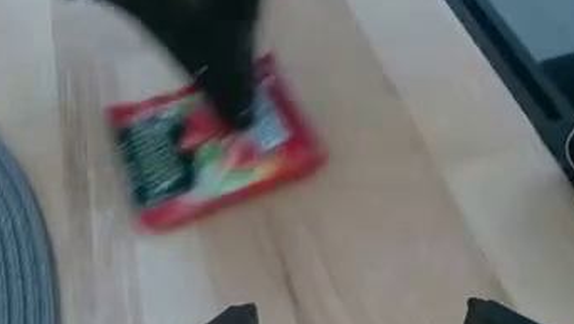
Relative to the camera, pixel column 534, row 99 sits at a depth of 0.222 metres.
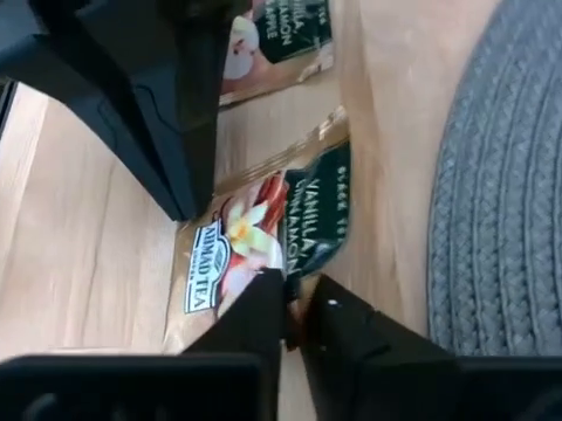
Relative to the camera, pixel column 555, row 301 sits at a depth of 0.090 metres.
